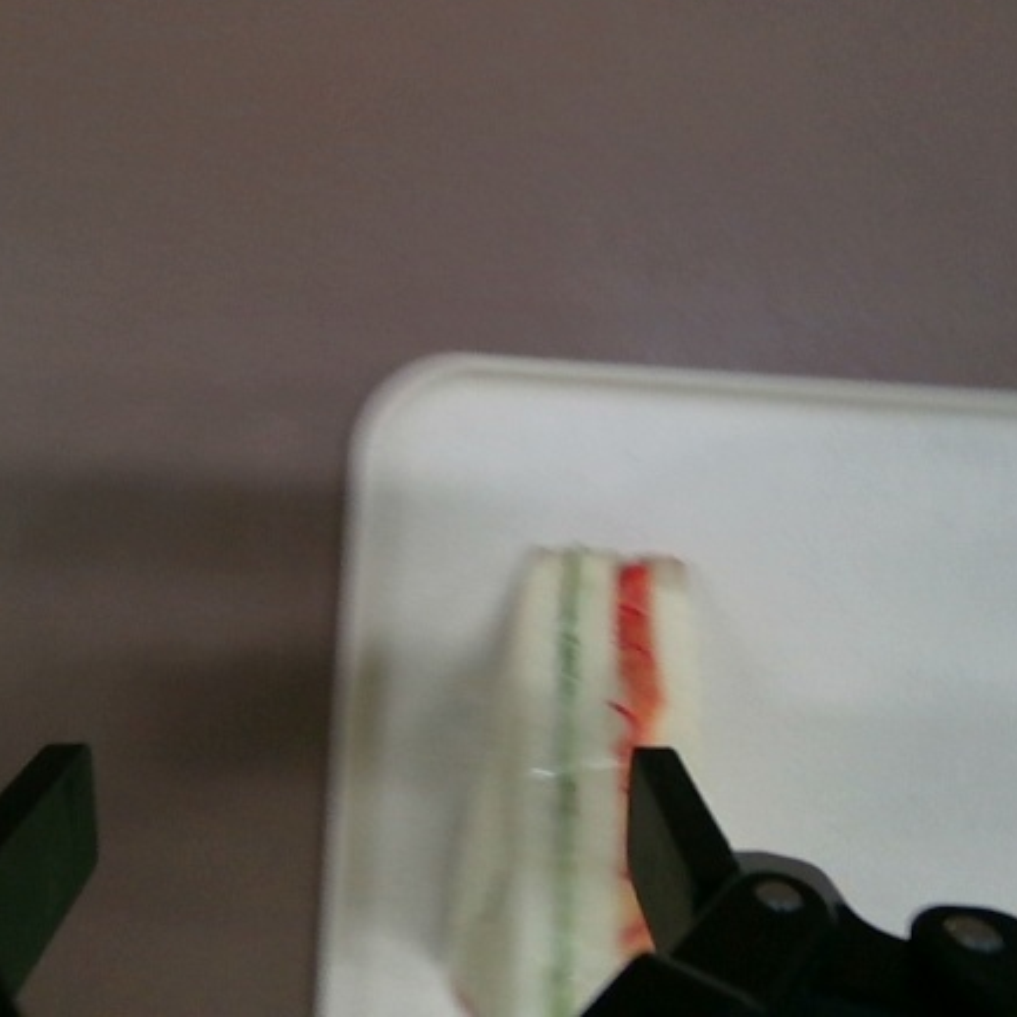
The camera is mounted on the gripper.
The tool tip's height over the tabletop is 5.3 inches.
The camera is 11.6 inches above the tabletop.
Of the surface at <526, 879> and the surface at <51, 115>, the surface at <526, 879> is higher.
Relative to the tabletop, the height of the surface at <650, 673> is 1.1 inches.
